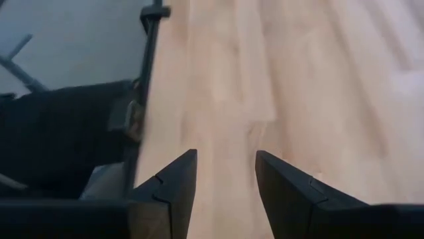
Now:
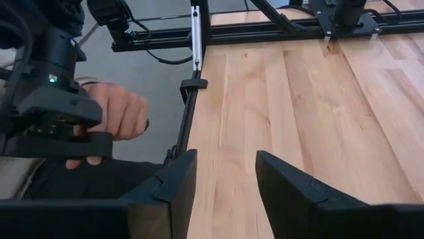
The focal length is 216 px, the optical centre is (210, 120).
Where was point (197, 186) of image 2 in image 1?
[163, 118]
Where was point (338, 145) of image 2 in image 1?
[306, 71]
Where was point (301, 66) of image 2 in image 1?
out of view
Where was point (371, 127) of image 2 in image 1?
[339, 54]
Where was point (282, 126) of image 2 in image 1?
[251, 55]
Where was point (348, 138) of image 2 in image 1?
[316, 65]
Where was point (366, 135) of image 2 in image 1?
[334, 62]
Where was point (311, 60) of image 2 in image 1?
out of view
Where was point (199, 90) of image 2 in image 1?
[162, 18]
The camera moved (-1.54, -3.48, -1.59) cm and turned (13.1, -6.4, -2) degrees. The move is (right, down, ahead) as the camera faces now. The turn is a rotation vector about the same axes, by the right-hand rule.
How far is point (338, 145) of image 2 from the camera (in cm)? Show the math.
Same point in image 1: (306, 71)
Lens distortion: small
Corrected for the turn = (306, 71) rotated by (-13.1, 6.4, 2) degrees = (335, 124)
Disparity in y = 124 - 145 = -21 px
Pixels from centre = 124 - 120 = 4 px
Depth = (focal length × move down - pixels from centre × move ahead) / disparity = (216 × (-3.48) - 4 × (-1.59)) / (-21) = (-751.68 - (-6.36)) / (-21) = -745.32 / (-21) = 35.5 cm
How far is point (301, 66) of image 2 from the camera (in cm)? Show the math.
Same point in image 1: out of view, so can't triangulate
Estimated depth ≈ 49.8 cm
